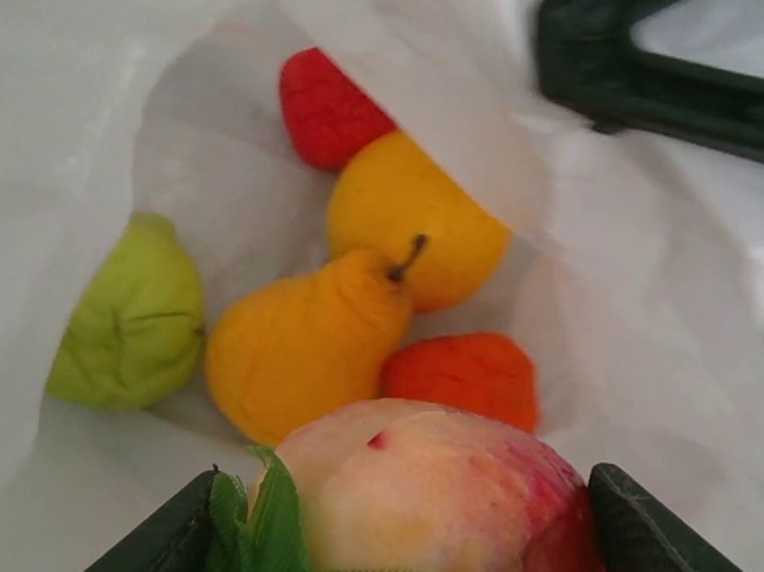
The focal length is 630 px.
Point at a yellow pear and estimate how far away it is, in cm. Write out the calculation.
Pixel: (300, 347)
Opposite edges: (211, 394), (411, 297)
Size in the image = √((411 − 211)² + (394 − 297)²) = 222 px
True size ≈ 8.1 cm
Distance from the camera = focal length × true size / size in the image = 630 × 8.1 / 222 = 23.0 cm
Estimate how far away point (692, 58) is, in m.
0.095
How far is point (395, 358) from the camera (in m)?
0.247
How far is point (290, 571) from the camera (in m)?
0.076
